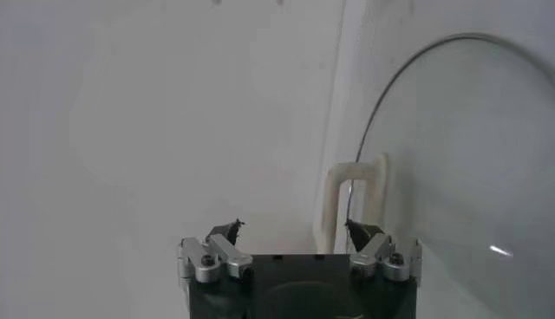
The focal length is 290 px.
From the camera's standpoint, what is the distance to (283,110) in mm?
596

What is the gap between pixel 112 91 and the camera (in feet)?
1.814

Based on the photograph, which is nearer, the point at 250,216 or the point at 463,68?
the point at 463,68

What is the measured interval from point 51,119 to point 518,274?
70.5 cm

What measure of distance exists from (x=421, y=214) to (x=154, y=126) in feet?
1.683

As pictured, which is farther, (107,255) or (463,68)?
(107,255)

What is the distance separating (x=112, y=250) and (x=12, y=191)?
0.220 meters

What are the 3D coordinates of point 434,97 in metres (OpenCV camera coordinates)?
(0.129, -0.052, 0.234)

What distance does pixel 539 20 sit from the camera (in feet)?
0.480

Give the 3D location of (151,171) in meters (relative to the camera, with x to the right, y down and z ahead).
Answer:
(-0.264, 0.022, 0.587)

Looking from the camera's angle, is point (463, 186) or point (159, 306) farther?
point (159, 306)

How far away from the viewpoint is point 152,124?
0.572m

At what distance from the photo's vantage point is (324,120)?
0.609 meters

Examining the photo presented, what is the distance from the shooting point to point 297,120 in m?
0.601

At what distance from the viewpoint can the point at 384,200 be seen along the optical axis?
301 millimetres

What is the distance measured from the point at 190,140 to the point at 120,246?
275 millimetres

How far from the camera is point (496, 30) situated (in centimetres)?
17.4

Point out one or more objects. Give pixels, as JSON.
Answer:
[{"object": "handle", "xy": [333, 198]}]
